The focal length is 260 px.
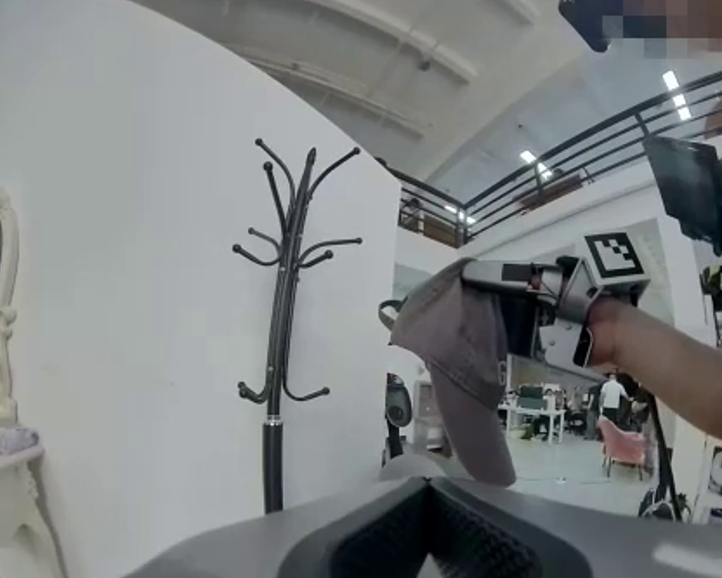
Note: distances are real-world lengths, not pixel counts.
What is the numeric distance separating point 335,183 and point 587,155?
3.130m

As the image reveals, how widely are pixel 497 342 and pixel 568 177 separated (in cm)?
328.9

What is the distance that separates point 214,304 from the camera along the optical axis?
86.9 cm

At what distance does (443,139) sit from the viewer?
4600mm

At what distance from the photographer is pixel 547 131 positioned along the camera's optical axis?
13.445ft

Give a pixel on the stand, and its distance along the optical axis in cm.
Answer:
[280,327], 64.3 cm

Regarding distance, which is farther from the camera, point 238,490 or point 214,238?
point 214,238

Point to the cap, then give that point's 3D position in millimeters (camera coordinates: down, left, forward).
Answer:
(462,361), at (67, -95, 226)

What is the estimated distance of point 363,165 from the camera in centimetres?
126.1

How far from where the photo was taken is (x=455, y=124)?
14.252ft

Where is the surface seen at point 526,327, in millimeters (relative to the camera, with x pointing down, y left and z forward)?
(39, -190, 262)

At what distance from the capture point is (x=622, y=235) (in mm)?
193

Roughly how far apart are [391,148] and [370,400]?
20.374 feet

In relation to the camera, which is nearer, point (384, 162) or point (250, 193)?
point (250, 193)

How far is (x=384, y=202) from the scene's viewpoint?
124.7 centimetres

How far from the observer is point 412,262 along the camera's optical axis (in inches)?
121.68

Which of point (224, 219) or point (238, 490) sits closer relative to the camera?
point (238, 490)

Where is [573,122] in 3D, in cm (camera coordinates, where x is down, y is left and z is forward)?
(-336.1, -374.9, 366.8)

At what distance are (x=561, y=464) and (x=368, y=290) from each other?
13.768ft
